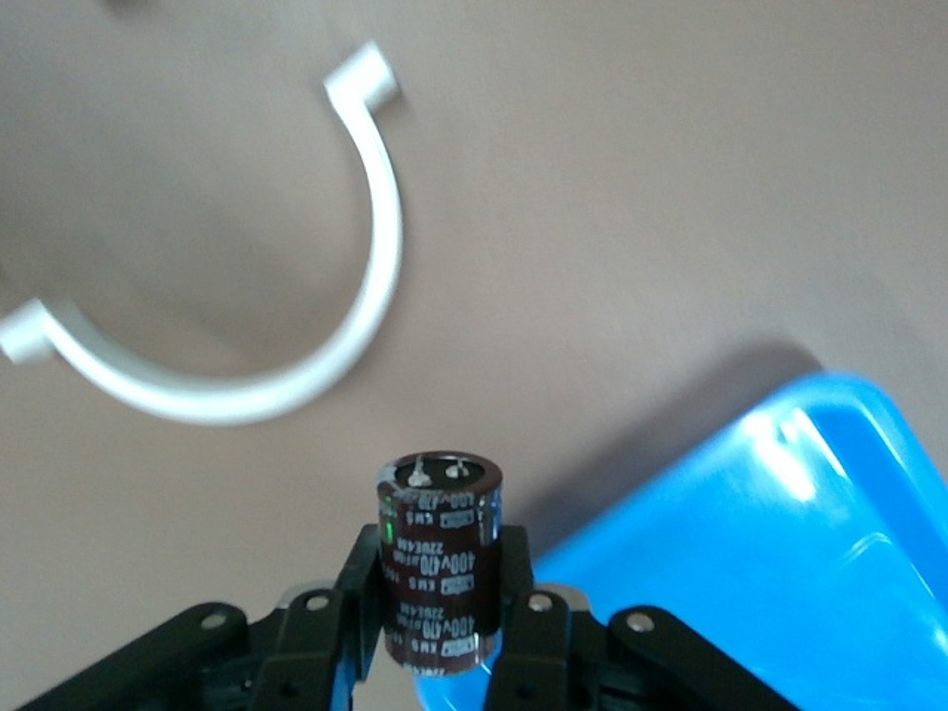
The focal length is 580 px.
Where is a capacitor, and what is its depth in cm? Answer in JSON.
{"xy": [439, 560], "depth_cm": 13.3}
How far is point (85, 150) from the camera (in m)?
0.24
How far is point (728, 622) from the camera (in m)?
0.31
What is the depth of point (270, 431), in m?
0.28
